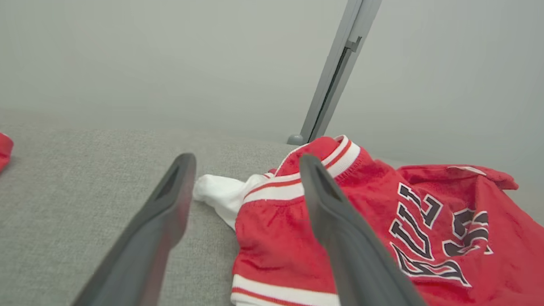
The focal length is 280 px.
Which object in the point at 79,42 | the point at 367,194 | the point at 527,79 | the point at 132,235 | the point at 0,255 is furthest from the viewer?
the point at 527,79

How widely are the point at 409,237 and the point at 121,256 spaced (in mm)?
244

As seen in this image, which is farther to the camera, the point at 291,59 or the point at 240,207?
the point at 291,59

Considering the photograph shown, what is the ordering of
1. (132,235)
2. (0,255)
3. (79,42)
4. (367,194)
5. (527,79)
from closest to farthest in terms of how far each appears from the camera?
(132,235)
(0,255)
(367,194)
(79,42)
(527,79)

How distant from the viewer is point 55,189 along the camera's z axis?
221 millimetres

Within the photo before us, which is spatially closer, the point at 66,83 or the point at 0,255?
the point at 0,255

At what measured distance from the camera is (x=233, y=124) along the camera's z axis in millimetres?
689

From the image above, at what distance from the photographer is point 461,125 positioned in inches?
30.33

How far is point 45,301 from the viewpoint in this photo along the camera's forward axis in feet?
0.498

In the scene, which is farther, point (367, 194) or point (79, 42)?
point (79, 42)

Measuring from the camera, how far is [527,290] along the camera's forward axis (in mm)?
238

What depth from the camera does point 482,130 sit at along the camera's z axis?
78.9cm

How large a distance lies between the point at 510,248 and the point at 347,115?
47.9cm

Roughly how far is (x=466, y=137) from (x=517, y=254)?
0.620 metres

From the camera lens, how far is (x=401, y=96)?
2.303 ft

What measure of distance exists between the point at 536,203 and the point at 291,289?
484 millimetres

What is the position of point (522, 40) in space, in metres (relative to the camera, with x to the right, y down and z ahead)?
(0.597, -0.269, 0.654)

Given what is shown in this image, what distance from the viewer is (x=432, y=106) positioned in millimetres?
728

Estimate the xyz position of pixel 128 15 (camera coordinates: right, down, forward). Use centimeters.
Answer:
(-28.9, -27.6, 52.5)

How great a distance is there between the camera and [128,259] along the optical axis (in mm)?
63

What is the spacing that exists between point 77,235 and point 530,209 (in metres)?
0.571

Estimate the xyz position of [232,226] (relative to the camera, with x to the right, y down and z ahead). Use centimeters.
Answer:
(-3.3, 6.2, 23.2)

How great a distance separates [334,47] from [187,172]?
604 millimetres
